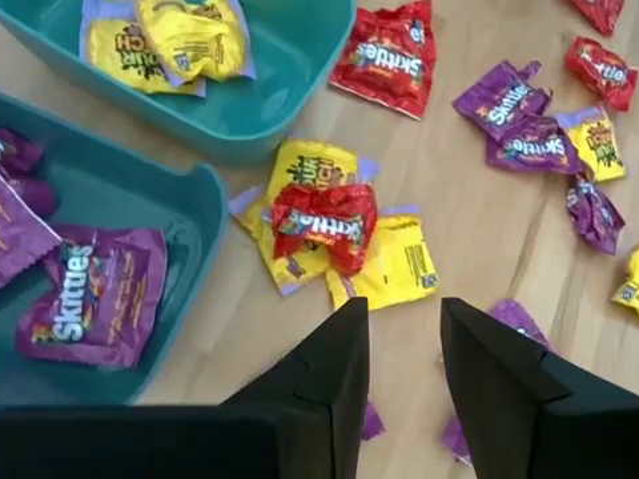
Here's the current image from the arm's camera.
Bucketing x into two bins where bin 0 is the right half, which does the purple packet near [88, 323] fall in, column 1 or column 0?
column 1
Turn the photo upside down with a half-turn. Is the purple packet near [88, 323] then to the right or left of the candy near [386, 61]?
right
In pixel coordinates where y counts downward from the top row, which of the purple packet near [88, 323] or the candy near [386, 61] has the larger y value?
the purple packet
